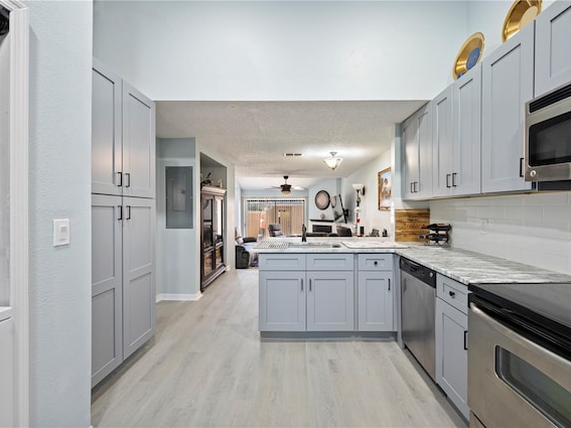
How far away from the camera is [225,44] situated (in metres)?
2.91

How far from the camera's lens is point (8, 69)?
114cm

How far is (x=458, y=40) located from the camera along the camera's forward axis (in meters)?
2.86

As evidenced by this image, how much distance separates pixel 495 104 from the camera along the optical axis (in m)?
1.88

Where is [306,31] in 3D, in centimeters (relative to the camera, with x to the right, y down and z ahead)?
(20, -170, 289)

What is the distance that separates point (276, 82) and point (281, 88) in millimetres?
73

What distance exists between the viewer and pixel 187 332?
3241 millimetres

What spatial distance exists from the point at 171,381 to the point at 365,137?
3534 millimetres

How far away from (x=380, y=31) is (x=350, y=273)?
7.50 feet

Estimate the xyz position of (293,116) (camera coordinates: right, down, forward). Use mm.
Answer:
(89, -1054, 3352)

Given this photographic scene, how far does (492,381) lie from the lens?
1.33 metres

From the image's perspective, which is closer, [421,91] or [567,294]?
[567,294]

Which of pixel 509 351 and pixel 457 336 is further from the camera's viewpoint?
pixel 457 336

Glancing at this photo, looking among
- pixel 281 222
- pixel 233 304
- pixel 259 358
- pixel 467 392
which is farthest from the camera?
pixel 281 222

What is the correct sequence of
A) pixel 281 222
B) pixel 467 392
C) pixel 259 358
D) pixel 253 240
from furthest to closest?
pixel 281 222 → pixel 253 240 → pixel 259 358 → pixel 467 392

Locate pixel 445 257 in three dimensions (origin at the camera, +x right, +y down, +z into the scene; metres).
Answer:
(1.24, 0.34, 2.38)

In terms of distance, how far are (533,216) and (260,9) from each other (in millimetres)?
2813

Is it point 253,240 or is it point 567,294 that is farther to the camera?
point 253,240

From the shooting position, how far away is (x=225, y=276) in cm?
590

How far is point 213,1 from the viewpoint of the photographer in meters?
2.88

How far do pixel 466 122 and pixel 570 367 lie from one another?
1.76 m

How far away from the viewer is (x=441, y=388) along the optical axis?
82.0 inches

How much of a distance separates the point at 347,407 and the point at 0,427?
1725mm
